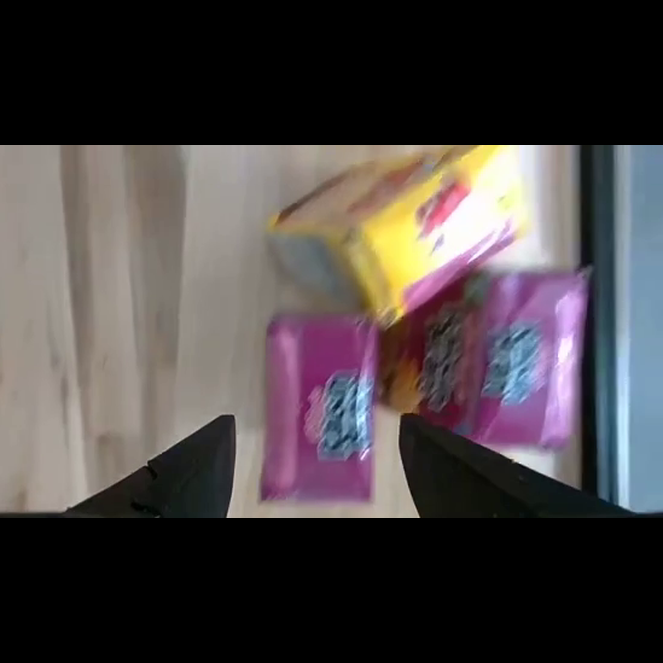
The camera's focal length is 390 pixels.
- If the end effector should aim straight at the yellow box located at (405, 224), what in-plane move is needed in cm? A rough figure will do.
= 3 to the right; 5 up
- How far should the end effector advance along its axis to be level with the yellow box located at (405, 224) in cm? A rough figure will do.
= 5
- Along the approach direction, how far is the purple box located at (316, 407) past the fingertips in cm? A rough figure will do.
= 3
